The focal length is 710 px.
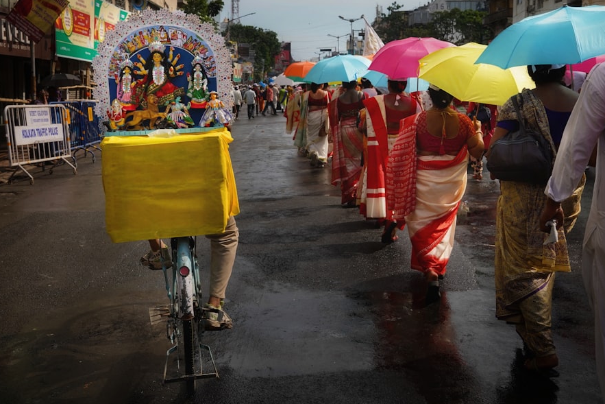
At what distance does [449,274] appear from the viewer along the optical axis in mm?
6406

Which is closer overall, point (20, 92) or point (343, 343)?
point (343, 343)

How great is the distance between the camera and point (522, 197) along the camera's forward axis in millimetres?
4149

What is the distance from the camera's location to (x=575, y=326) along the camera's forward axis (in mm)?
4923

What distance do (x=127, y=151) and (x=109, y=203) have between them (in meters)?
0.29

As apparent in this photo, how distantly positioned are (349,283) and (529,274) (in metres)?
2.18

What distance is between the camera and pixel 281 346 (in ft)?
15.1

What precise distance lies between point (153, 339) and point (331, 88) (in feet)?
45.7

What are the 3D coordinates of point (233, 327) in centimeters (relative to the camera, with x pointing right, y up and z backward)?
(-48, -88, -501)

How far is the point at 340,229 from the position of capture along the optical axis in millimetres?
8419

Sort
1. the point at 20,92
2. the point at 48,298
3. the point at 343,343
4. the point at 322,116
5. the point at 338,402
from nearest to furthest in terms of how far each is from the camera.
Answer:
1. the point at 338,402
2. the point at 343,343
3. the point at 48,298
4. the point at 322,116
5. the point at 20,92

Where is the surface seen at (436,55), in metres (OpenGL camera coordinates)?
(1.08, 1.18, -5.72)

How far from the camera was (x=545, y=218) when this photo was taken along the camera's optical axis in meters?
3.33

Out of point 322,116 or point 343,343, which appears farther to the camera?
point 322,116

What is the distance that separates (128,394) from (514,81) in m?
3.46

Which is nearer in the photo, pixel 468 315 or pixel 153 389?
pixel 153 389

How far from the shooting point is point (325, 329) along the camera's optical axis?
16.2 ft

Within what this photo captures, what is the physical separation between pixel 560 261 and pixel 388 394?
1.24 m

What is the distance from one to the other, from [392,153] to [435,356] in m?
2.12

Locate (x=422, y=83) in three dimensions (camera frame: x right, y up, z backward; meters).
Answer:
(1.54, 1.52, -9.12)

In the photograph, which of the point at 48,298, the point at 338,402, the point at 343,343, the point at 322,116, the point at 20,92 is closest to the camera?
the point at 338,402

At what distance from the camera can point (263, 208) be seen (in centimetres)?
994

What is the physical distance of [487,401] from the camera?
378 cm
